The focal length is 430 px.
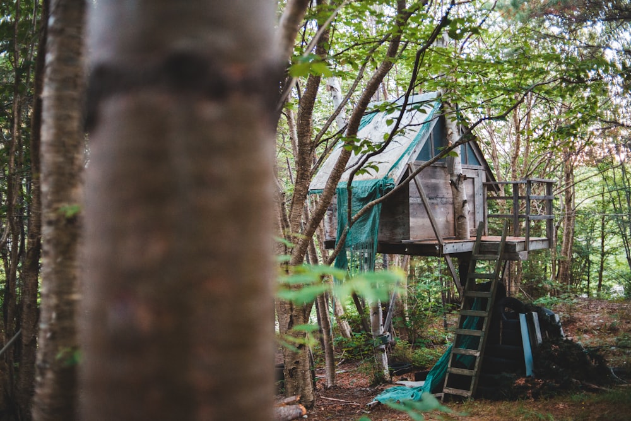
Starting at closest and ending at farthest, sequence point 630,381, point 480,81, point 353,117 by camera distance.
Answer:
point 353,117 → point 480,81 → point 630,381

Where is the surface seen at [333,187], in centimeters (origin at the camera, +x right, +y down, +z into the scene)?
(20, -25, 471)

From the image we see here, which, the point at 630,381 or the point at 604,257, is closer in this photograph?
the point at 630,381

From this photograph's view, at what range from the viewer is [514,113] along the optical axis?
14375 millimetres

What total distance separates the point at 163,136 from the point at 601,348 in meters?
10.6

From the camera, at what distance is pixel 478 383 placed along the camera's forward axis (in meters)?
8.30

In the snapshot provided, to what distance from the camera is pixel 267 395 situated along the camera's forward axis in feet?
1.68

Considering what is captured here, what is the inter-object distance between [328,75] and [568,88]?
646 centimetres

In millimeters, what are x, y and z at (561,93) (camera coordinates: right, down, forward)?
(3808, -1814, 6652)

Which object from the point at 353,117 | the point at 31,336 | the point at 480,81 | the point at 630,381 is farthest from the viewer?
the point at 630,381

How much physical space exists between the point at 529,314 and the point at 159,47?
947 cm

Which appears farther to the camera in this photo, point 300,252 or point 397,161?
point 397,161

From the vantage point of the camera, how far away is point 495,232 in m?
16.1

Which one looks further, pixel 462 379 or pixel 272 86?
pixel 462 379

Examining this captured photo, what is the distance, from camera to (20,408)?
13.9ft

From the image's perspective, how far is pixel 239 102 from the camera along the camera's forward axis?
506mm

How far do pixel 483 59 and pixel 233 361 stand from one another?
254 inches

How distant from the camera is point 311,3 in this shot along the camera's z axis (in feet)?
15.7

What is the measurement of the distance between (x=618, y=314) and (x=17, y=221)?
50.7 feet

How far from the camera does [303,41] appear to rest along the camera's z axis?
506 cm

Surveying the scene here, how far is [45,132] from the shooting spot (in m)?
1.20

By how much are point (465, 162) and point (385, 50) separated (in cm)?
480

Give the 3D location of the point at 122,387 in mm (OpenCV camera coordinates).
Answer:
(-203, 186, 452)
